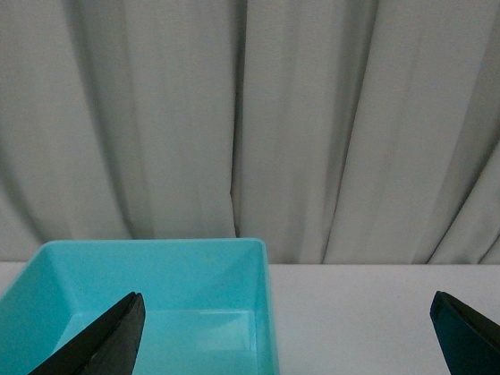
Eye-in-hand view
1. What planar move lines the claw up with the turquoise bin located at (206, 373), no forward motion? (Unit: centimetres) Digits only. Use signs: + is right and down.
(-5.4, +25.0)
2. In the approach direction, what's the distance between the fingertips and the turquoise bin? (Unit: centimetres) Digits only.
16.0
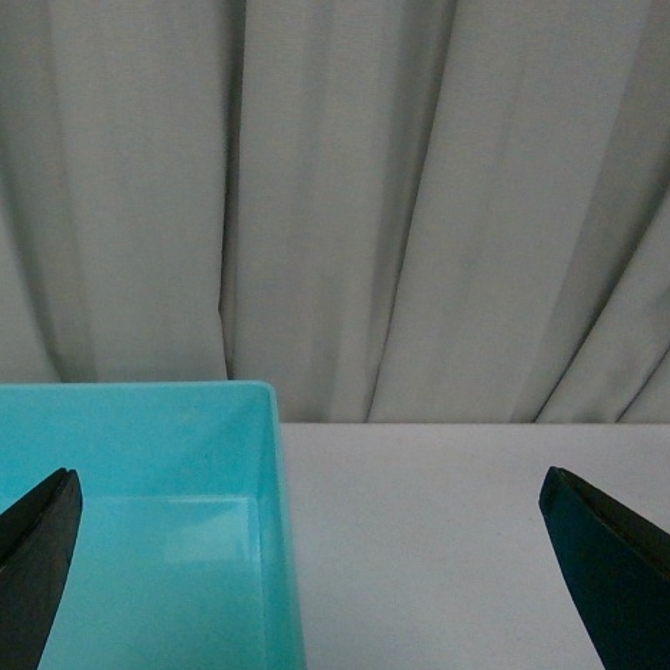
3. What planar move lines the claw up with the turquoise bin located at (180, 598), no forward motion? (Unit: centimetres) Digits only. Count right and down as positive.
(-5.4, +25.0)
4. In the approach direction, what's the distance between the fingertips and the turquoise bin? (Unit: centimetres) Digits only.
16.0
